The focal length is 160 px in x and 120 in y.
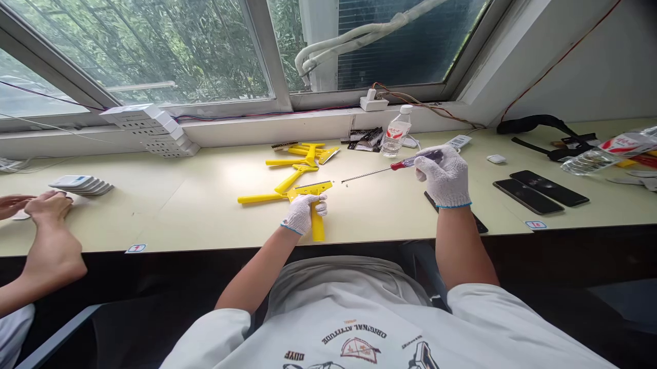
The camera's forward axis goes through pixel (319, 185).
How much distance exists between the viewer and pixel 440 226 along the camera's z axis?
329 mm

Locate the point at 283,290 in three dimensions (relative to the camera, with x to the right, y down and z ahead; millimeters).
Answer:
(-100, 391, 458)

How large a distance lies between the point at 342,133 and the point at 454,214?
59.1 cm

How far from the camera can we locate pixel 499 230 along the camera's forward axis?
39.9 cm

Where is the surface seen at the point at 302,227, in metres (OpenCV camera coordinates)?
(-0.038, 0.127, 0.372)

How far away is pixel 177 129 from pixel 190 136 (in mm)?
88

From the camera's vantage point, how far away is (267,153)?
0.715 meters

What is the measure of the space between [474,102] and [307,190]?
79.7 centimetres

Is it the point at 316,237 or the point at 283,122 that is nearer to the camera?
the point at 316,237

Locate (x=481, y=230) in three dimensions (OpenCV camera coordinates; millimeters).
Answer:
(389, 143, 391)

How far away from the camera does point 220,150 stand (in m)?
0.747

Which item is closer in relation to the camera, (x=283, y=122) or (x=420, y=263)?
(x=420, y=263)

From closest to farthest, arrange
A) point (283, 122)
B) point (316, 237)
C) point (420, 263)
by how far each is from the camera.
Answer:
point (316, 237)
point (420, 263)
point (283, 122)

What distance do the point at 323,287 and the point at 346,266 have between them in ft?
0.302

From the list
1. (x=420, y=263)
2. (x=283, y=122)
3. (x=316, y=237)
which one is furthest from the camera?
(x=283, y=122)

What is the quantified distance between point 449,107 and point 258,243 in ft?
3.127

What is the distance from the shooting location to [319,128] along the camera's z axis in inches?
27.27

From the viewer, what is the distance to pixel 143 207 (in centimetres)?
52.1

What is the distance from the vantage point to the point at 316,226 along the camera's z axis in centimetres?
39.1

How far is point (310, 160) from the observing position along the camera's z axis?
589 millimetres

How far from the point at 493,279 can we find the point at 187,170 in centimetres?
97.2

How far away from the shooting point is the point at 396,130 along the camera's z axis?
524 mm
